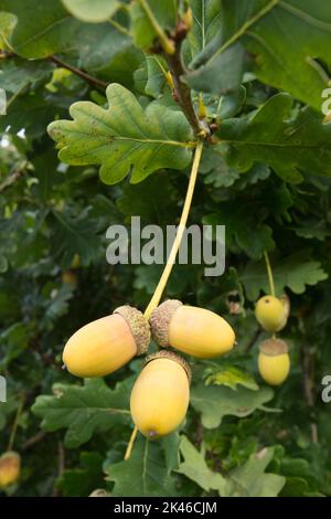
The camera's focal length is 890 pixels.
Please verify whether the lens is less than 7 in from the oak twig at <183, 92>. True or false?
False.
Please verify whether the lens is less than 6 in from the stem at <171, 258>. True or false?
False.
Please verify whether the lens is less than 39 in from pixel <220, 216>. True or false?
True.
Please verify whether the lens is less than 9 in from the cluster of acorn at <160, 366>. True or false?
False.
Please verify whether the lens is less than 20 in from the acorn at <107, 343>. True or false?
True.
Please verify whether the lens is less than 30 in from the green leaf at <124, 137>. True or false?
True.
